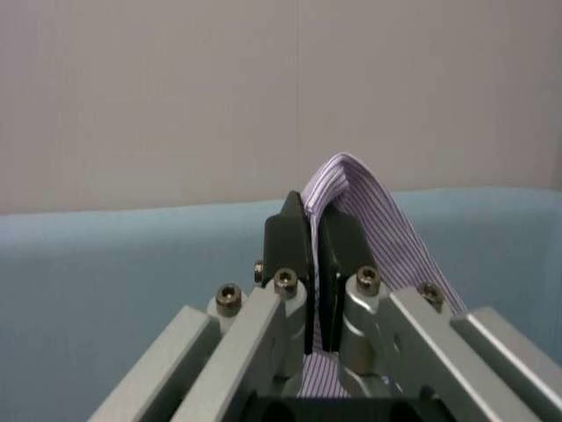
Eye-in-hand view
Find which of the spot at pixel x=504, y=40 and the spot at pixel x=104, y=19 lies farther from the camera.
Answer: the spot at pixel x=504, y=40
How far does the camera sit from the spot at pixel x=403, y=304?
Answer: 77 millimetres
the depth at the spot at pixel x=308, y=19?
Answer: 590 millimetres
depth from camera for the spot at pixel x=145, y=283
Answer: 552 millimetres
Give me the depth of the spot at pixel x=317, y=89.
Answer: 622 millimetres
